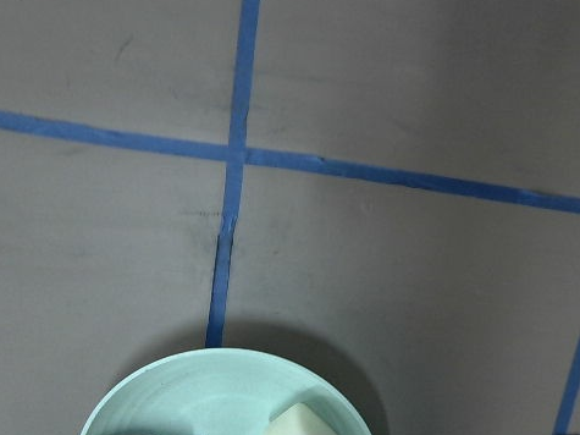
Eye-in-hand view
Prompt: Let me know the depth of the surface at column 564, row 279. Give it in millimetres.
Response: 352

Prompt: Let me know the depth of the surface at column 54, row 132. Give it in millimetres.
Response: 354

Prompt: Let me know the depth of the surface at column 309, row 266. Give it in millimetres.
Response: 361

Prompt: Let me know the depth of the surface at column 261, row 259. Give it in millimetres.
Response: 362

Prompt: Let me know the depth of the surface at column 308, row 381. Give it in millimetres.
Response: 360

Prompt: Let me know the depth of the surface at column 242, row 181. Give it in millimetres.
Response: 353

